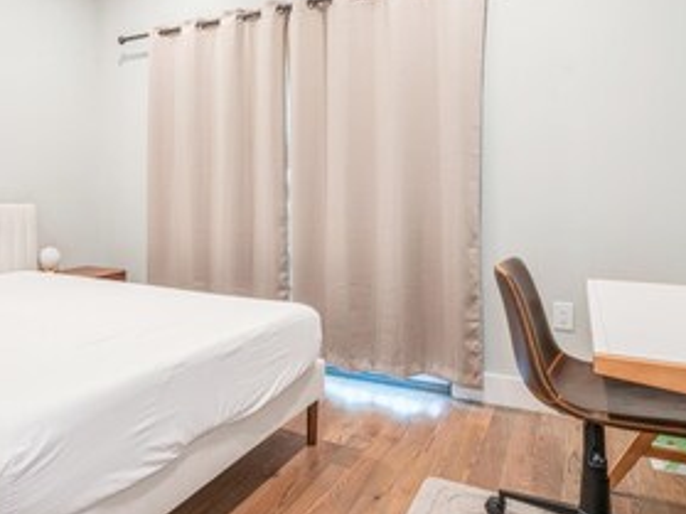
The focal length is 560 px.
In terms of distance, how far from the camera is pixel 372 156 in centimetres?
321

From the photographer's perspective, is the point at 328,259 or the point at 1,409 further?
the point at 328,259

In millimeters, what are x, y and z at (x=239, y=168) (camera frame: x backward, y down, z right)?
(-3530, -590, -708)

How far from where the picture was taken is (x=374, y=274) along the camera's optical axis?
10.7 ft

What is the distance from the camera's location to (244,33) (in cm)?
344

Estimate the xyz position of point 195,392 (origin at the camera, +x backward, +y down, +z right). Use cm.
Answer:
(-166, 40, -46)

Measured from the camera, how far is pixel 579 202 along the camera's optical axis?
2943mm

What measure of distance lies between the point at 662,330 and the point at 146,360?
133 cm

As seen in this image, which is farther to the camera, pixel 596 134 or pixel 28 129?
pixel 28 129

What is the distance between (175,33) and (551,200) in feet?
8.52

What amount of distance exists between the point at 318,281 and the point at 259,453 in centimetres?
118

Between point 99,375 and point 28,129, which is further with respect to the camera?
point 28,129

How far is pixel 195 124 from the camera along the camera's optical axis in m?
3.60

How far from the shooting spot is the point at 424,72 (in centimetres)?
305

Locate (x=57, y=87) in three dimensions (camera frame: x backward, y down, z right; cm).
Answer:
(-367, -124, -209)

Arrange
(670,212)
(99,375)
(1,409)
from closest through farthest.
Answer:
(1,409) < (99,375) < (670,212)

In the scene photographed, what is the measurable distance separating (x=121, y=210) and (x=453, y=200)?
8.16 ft

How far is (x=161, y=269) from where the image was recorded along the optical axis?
12.5ft

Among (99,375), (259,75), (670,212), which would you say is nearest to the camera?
(99,375)

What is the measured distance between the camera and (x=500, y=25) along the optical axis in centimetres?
297

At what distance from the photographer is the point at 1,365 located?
4.81 ft

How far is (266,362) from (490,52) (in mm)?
2025

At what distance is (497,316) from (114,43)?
3.30 m
